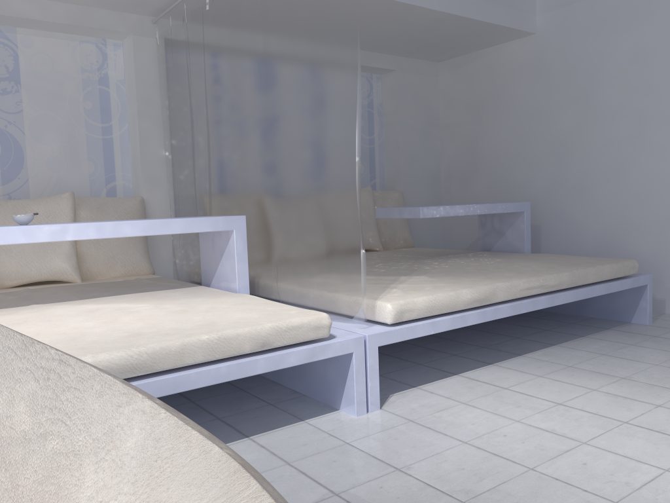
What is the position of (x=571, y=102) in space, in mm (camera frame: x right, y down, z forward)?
(1700, -1070, 4170)

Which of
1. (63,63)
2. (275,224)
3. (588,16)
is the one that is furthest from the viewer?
(588,16)

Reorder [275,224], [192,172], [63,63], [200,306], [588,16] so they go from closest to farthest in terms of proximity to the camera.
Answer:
[200,306], [275,224], [192,172], [63,63], [588,16]

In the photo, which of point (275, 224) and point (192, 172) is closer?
point (275, 224)

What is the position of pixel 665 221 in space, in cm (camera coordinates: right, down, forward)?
(212, -19, 372)

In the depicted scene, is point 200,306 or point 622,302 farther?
point 622,302

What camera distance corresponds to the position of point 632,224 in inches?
153

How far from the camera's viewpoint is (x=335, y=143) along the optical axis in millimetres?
2204

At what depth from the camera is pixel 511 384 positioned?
2.45 meters

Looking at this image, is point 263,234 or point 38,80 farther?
point 38,80

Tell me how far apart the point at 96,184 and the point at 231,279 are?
1.48m

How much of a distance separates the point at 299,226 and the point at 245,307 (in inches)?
18.1

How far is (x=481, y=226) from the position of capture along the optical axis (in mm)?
4322

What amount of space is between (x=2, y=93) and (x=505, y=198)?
3.60 metres

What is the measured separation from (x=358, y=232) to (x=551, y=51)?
2.95m

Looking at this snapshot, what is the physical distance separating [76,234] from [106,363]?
878mm

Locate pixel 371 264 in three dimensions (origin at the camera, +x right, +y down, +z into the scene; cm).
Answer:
(23, 8, 362)

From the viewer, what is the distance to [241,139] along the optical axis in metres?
2.85

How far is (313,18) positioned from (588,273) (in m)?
1.93

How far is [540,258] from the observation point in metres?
3.57

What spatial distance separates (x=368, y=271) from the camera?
3.28 m

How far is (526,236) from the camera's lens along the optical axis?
13.2 ft

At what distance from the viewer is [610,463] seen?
5.59ft
